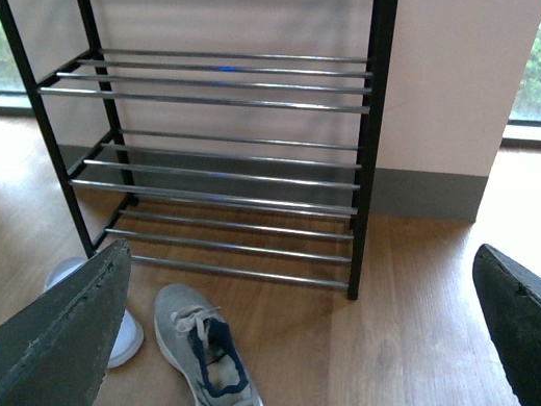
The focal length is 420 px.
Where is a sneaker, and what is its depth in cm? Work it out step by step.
Position in the image: (201, 355)
Edges: (171, 365), (231, 338)
Size in the image = √((231 - 171)² + (365 - 338)²) = 66 px
Real size ≈ 9.6 cm
Distance = focal length · real size / size in the image = 420 · 9.6 / 66 = 61.1 cm
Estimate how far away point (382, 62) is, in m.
0.478
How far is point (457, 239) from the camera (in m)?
0.841
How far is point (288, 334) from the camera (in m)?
0.682
